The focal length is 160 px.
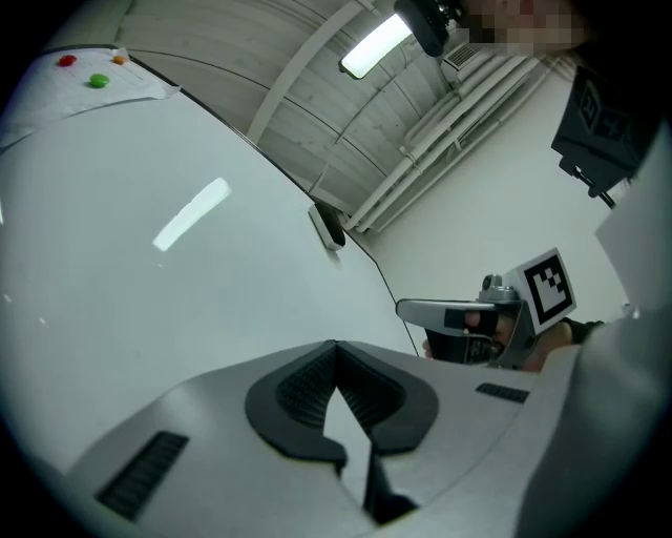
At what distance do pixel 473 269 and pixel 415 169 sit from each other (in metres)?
1.11

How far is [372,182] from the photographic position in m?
1.75

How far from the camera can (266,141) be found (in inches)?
43.33

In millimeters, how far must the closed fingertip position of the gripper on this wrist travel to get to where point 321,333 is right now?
76

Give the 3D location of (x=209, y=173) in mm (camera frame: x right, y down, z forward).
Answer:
(-147, -108, 141)

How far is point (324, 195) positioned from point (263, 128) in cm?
83.4

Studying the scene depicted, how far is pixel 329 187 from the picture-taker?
1644 millimetres

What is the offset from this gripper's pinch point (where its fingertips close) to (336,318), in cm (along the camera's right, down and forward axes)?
(-0.6, 2.3, 11.3)

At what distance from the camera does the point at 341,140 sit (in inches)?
50.13

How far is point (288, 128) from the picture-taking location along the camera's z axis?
1.07 m

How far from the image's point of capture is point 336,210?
6.193 feet

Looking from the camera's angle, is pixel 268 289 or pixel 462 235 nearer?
pixel 268 289

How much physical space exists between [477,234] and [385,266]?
0.99 metres

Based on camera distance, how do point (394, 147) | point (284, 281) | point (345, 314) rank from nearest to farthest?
point (284, 281) → point (345, 314) → point (394, 147)

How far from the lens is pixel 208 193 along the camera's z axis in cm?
13.0

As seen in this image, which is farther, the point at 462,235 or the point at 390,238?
the point at 390,238

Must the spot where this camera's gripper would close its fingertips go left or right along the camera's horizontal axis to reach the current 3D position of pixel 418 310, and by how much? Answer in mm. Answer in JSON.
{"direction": "right", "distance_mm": 78}

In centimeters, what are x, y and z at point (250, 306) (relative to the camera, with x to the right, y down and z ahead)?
(-6.9, 3.3, 11.9)

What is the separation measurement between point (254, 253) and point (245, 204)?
7.5cm

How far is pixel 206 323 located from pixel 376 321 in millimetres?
353

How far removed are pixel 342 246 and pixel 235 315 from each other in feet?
0.91

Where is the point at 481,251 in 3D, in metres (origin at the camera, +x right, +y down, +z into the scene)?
(1.292, -0.128, 1.101)

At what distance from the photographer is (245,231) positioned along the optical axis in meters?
0.15

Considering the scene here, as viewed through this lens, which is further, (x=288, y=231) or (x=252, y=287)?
(x=288, y=231)

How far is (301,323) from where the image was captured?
0.524ft

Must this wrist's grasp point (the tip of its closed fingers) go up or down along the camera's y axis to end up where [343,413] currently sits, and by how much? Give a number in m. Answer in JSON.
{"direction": "down", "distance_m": 0.101}

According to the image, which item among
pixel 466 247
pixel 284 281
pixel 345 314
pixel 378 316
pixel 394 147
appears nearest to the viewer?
pixel 284 281
